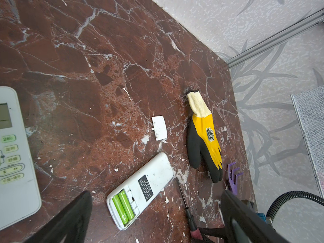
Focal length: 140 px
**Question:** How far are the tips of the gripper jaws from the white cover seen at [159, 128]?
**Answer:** The gap is 8.1 inches.

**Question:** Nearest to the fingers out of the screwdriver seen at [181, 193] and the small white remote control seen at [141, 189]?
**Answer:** It's the small white remote control that's closer.

